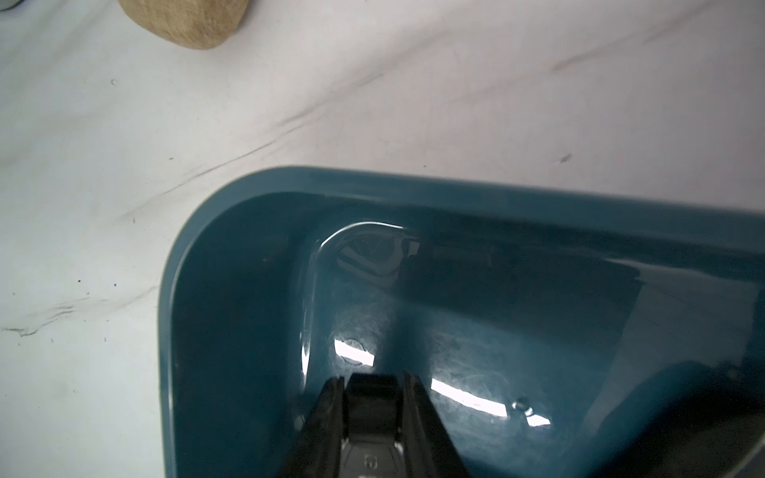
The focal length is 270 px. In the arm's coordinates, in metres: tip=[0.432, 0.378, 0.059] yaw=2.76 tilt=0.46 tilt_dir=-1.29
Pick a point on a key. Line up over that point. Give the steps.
Key: at (369, 417)
Where the gripper would land: (377, 391)
Offset right in the picture ≈ 0.000 m
Offset up in the picture ≈ -0.004 m
Picture right, in the arm's axes = (cos(yaw), sin(yaw)) = (cos(2.76), sin(2.76)) = (-0.928, 0.372)
Picture up, in the arm's axes = (-sin(yaw), cos(yaw)) = (-0.372, -0.928)
Move = offset right * picture right + offset up * picture up = 0.000 * (-0.928, 0.372) + (-0.004) * (-0.372, -0.928) = (0.001, 0.004) m
Goal = tip + move = (0.432, 0.378) + (0.001, 0.004) = (0.433, 0.382) m
Length of the move = sqrt(0.001^2 + 0.004^2) = 0.004 m
Lined up already (within 0.02 m)? 0.004 < 0.02, so yes
